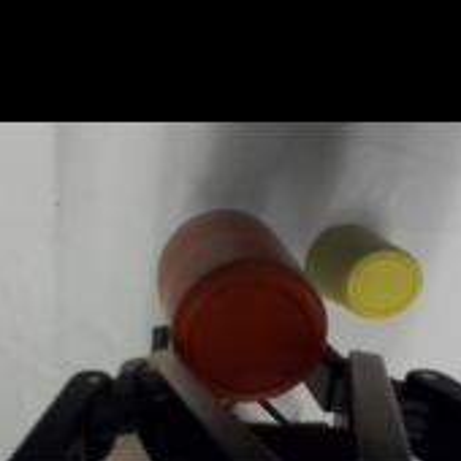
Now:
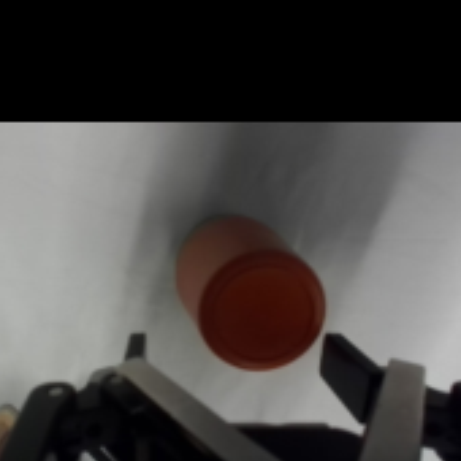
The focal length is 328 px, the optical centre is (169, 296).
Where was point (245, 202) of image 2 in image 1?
[350, 214]
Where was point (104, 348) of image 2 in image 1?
hidden
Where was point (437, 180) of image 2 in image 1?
out of view
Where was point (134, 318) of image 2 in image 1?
hidden
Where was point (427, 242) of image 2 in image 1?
out of view
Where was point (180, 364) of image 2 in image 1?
hidden
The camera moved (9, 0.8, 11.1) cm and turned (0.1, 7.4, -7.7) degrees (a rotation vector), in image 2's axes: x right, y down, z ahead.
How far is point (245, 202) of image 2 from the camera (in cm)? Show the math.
In image 1: (350, 214)
Lens distortion: small
With the camera's turn undone = (350, 214) rotated by (-0.1, -7.4, 7.7) degrees = (307, 240)
Parallax in x = 307 - 245 = 62 px
Pixels from centre = 307 - 169 = 138 px
Depth = (focal length * move right - pixels from centre * move ahead) / parallax = (328 * 9 - 138 * 11.1) / 62 = (2952 - 1531.8) / 62 = 1420.2 / 62 = 22.9 cm
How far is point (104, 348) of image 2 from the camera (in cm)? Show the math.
In image 1: hidden, so can't triangulate
Depth ~ 25.8 cm
